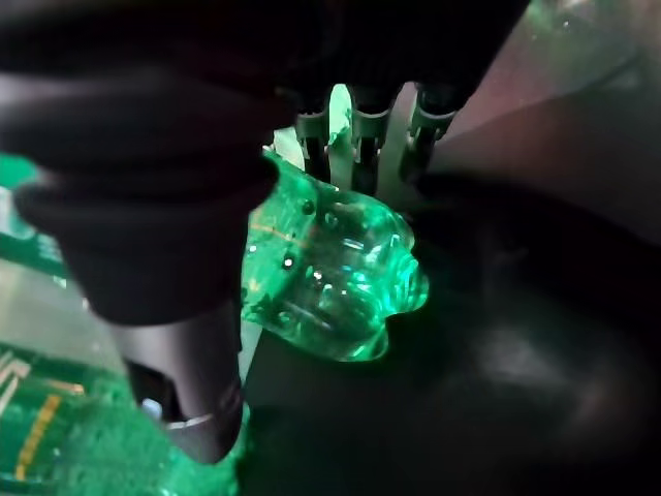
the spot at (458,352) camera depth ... 13 cm
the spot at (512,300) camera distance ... 12 cm
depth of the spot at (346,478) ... 13 cm
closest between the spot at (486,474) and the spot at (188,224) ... the spot at (188,224)
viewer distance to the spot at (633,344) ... 10 cm
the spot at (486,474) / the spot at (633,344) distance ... 6 cm
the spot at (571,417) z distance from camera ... 10 cm
